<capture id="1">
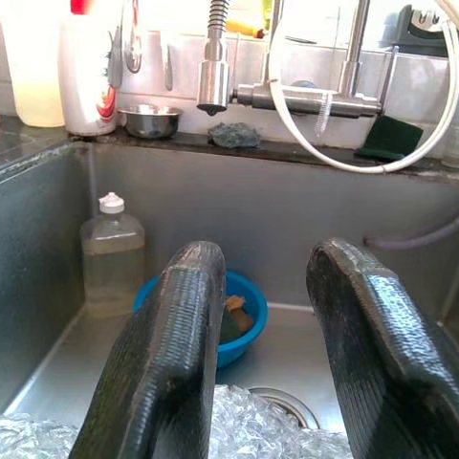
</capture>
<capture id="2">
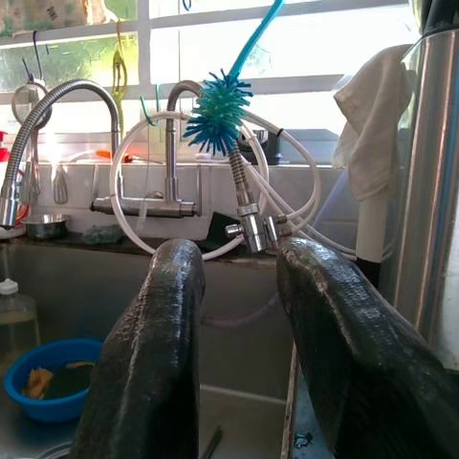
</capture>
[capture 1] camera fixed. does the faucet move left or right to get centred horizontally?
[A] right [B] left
B
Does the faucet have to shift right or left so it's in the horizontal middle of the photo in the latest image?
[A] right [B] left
A
